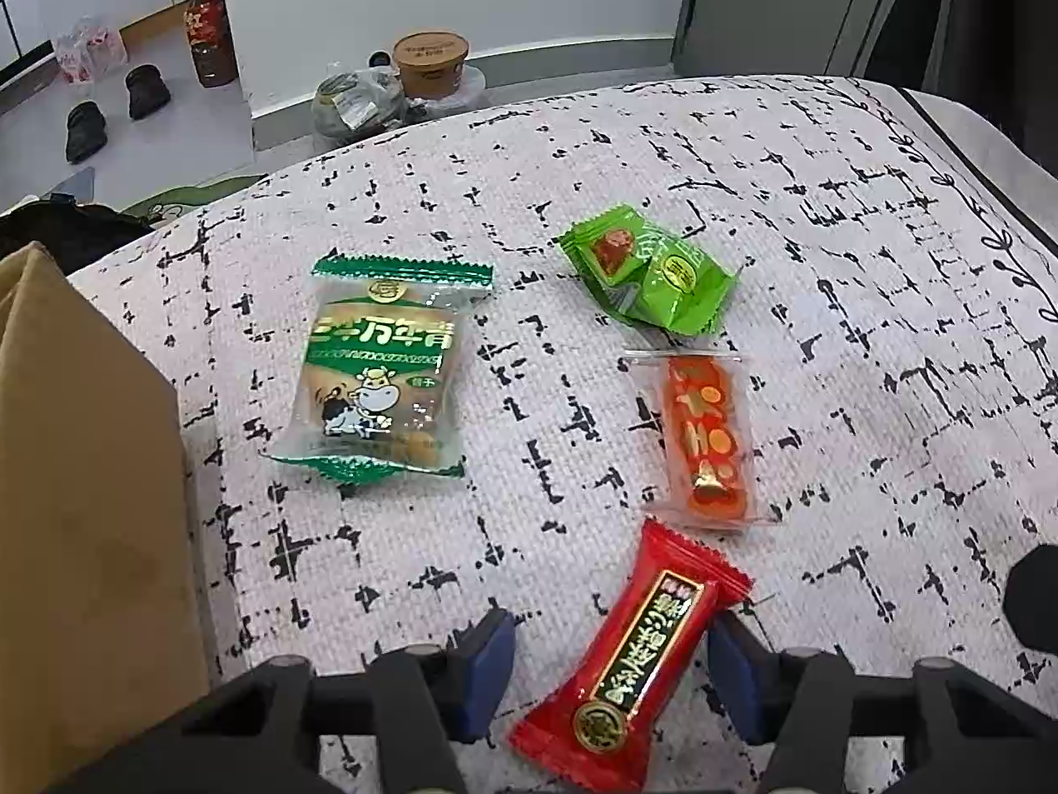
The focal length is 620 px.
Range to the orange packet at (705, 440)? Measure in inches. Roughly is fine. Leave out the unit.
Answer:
7
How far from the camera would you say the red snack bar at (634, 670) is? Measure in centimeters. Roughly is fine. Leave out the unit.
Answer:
14
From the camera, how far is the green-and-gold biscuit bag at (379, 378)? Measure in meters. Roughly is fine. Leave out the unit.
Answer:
0.17
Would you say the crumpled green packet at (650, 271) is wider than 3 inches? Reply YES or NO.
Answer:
NO
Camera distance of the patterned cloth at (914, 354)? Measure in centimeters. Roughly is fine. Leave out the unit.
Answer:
20
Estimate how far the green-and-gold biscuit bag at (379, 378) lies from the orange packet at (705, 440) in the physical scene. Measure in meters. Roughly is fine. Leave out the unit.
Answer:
0.10
